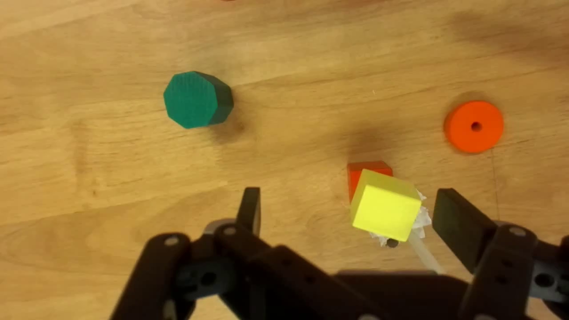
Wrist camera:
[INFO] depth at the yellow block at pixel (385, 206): 189 millimetres
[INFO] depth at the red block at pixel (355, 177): 222 millimetres
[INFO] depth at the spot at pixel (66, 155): 278 millimetres
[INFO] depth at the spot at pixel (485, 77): 232 millimetres
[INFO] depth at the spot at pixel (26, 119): 276 millimetres
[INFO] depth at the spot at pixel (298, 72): 246 millimetres
